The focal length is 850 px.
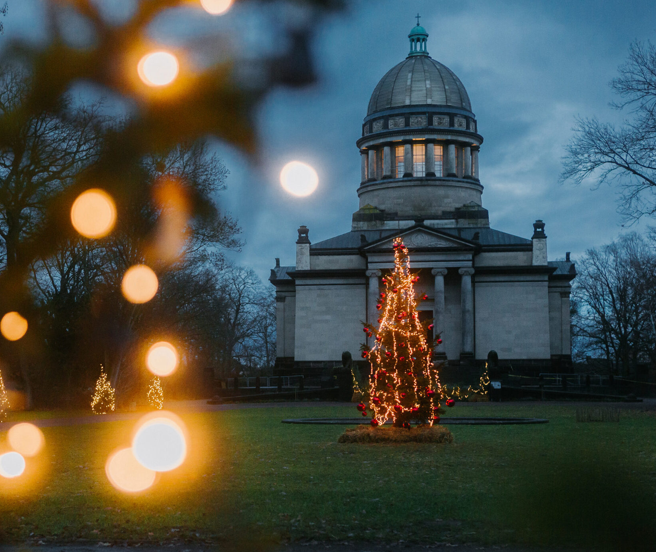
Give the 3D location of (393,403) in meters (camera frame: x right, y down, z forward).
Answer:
(1.42, 2.74, 18.27)

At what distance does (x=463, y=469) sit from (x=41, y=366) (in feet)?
39.9

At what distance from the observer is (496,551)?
649 centimetres

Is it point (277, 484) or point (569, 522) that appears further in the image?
point (277, 484)

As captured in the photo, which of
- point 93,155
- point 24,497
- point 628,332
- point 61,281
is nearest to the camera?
point 93,155

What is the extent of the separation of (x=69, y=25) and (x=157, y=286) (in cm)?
81

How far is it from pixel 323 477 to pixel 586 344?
69.8m

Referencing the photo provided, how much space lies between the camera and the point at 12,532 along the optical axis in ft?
5.07

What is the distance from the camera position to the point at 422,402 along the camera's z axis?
60.7ft

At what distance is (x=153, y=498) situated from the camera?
1041 cm

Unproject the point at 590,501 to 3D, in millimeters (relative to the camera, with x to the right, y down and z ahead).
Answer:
(289, 248, 932)

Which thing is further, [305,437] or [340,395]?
[340,395]

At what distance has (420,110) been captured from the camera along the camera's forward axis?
208 feet

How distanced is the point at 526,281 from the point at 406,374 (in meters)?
39.9

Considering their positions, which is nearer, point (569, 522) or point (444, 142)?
point (569, 522)

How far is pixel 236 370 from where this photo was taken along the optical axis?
196 feet

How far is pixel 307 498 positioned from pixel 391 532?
7.17ft

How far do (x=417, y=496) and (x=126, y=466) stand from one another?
672 cm

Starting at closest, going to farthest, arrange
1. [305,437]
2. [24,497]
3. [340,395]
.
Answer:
[24,497] < [305,437] < [340,395]

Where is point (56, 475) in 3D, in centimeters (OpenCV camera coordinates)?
(-404, 298, 1264)

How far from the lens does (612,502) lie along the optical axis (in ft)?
3.07

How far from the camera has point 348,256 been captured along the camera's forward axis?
191 ft

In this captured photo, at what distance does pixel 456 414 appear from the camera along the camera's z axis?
28.8 metres
